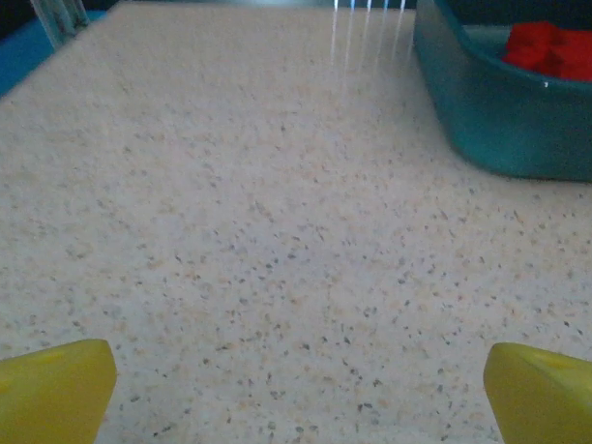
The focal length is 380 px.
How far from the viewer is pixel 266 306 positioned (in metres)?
0.166

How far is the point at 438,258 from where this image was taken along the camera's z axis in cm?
18.3

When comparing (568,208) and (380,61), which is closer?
(568,208)

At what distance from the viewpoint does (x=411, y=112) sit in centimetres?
27.3

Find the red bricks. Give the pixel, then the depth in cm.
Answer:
(549,51), 25.0 cm

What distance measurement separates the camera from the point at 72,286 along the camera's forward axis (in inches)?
6.78

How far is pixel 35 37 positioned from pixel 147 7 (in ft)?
0.415

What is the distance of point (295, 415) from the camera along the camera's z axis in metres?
0.135

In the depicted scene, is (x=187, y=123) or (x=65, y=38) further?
(x=65, y=38)

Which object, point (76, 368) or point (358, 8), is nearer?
point (76, 368)

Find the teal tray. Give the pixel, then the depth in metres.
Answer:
(496,128), 0.200 metres

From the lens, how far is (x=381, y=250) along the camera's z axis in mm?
187

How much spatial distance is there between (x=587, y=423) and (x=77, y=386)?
0.318 feet

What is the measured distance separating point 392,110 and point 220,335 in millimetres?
202

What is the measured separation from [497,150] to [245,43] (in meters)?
0.254

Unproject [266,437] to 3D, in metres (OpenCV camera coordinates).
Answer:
(-0.010, 0.075, 0.130)

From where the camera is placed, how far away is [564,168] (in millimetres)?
206

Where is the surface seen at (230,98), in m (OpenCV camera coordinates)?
(-0.050, -0.094, 0.287)

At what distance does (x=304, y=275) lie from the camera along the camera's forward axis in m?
0.177
